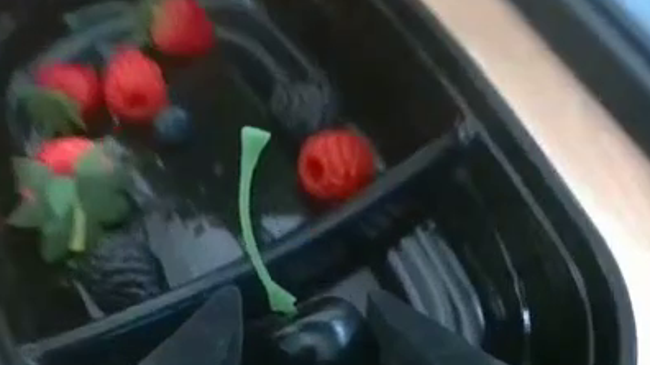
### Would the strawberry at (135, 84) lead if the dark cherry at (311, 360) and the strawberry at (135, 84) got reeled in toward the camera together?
no

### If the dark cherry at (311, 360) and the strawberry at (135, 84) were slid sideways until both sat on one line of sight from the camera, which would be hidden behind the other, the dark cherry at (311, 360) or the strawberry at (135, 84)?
the strawberry

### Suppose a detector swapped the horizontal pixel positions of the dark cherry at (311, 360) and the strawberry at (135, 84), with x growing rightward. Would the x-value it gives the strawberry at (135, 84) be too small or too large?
too large

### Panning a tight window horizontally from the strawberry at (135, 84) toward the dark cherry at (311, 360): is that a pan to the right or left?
right

